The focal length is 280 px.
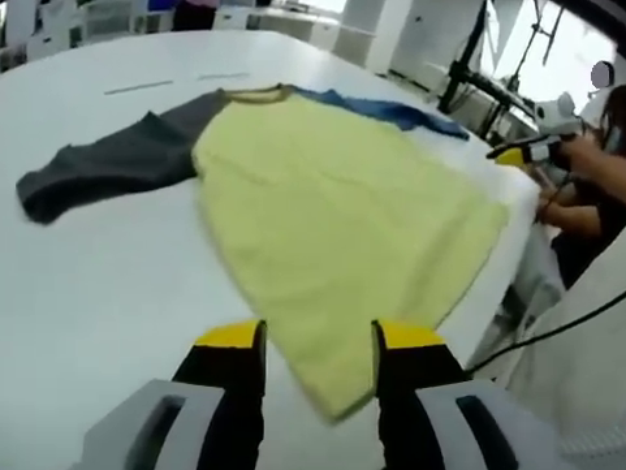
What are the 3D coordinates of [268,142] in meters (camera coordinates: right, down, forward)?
(-0.053, -0.109, 0.314)

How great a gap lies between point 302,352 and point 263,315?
0.036 meters

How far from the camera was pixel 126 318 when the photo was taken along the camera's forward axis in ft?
0.480

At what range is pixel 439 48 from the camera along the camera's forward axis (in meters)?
3.525

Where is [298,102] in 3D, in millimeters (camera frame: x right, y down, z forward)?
(-25, -219, 421)

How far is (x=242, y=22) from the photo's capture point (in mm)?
1862

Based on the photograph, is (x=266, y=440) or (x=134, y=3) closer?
(x=266, y=440)

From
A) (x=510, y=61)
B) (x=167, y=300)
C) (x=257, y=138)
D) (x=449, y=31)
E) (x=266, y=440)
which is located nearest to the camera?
(x=266, y=440)

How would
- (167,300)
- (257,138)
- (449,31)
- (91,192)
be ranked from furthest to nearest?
(449,31)
(257,138)
(91,192)
(167,300)

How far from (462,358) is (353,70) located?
0.778 metres

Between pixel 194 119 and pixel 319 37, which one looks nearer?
pixel 194 119

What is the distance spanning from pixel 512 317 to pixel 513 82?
1406 mm

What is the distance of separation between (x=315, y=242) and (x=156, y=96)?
13.66 inches

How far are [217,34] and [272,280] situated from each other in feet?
3.242

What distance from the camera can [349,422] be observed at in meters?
0.141

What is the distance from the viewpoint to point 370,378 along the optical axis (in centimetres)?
16.2

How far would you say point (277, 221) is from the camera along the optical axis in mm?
235

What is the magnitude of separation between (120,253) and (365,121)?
0.397m

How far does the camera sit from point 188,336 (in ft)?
0.505

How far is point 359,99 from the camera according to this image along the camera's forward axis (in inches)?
19.39

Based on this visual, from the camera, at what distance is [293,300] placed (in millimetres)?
191

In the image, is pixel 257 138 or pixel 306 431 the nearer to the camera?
pixel 306 431

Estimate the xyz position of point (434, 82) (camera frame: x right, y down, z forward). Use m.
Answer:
(2.097, -2.577, 3.909)
